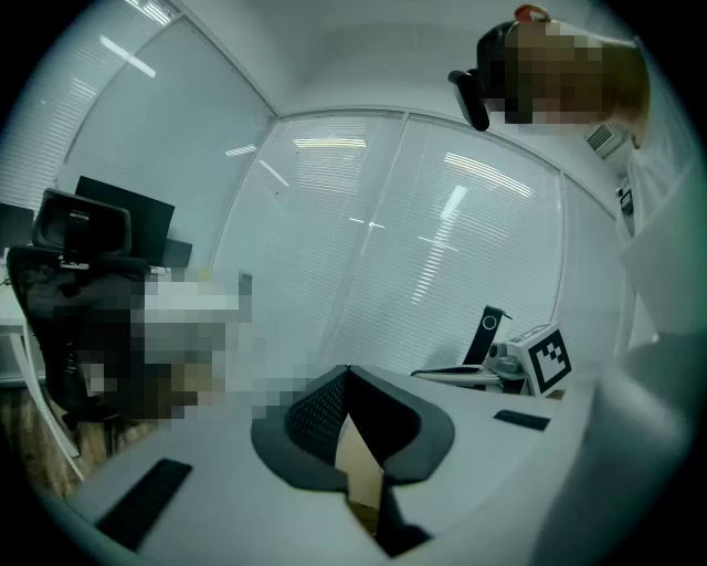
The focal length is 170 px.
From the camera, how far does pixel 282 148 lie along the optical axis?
108.2 cm

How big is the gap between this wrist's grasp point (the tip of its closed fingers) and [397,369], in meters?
0.859

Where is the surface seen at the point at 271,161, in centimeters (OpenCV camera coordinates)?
(-65.2, -98.8, 110.0)

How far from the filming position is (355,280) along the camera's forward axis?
906mm

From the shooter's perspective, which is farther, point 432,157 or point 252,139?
point 252,139

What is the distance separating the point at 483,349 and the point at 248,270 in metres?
1.406

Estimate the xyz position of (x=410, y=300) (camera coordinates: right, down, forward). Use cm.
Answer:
(30.3, 8.6, 83.1)

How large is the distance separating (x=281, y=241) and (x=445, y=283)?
3.341ft

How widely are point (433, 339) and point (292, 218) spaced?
111.2 centimetres

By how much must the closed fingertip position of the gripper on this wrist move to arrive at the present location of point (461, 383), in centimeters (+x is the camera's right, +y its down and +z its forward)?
(10.7, 5.1, 3.1)

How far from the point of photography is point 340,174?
3.119 ft

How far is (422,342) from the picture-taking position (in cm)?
80.4

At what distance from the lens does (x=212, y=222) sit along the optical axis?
1084 millimetres

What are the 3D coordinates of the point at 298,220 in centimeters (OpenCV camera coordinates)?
(-33.9, -40.5, 100.8)

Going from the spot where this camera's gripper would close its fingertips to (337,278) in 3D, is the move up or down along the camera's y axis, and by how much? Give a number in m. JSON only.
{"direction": "up", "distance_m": 0.084}

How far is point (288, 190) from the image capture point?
40.85 inches

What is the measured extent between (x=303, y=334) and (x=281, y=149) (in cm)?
143.5

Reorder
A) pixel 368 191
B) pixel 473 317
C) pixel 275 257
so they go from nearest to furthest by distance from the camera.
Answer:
pixel 473 317 < pixel 368 191 < pixel 275 257

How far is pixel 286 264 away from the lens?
3.344 feet

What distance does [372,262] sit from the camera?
88.5 centimetres

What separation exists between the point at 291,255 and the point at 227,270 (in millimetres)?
655

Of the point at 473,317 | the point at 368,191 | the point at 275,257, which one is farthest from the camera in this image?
the point at 275,257

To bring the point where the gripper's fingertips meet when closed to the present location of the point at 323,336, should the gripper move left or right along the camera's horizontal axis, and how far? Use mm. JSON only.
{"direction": "left", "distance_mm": 174}

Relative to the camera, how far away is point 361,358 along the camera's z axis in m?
0.873

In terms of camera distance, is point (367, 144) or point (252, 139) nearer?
point (367, 144)

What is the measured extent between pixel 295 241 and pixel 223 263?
740 millimetres
